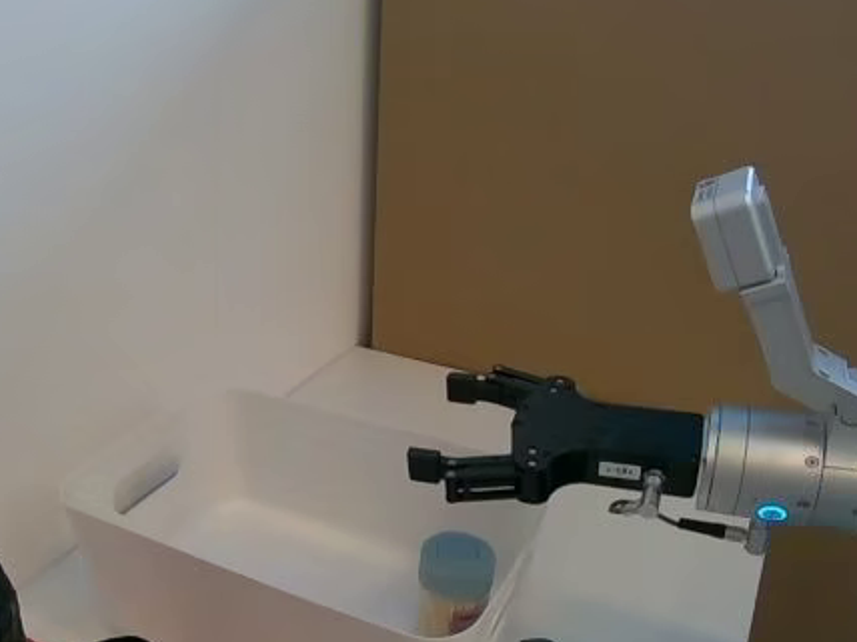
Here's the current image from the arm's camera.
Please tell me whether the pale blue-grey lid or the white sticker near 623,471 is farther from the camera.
The pale blue-grey lid
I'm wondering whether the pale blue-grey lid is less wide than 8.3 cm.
Yes
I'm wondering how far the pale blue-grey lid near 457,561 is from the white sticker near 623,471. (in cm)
About 13.6 cm
